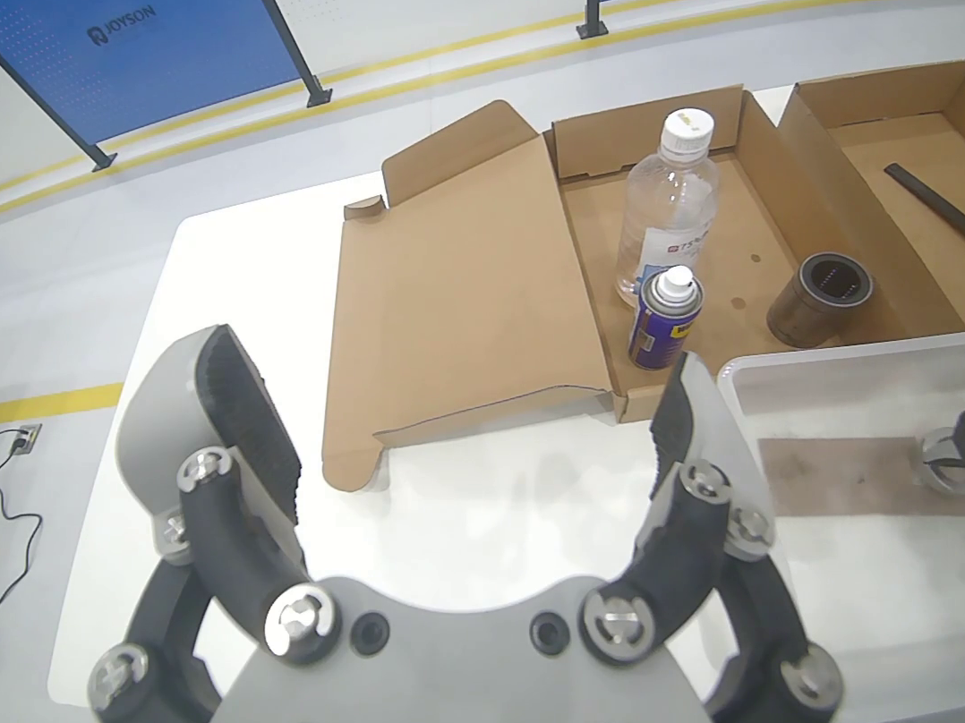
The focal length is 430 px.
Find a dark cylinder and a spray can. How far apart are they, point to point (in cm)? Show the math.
Dark cylinder: at (815, 295), depth ≈ 31.0 cm
Spray can: at (667, 318), depth ≈ 30.7 cm
Offset across the image ≈ 11.8 cm
Depth offset = 31.0 - 30.7 = 0.3 cm
Distance = √(offset across the image² + depth offset²) = √(11.8² + 0.3²) = 11.8 cm
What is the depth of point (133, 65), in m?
2.156
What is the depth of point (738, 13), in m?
1.911
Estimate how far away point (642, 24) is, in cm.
202.3
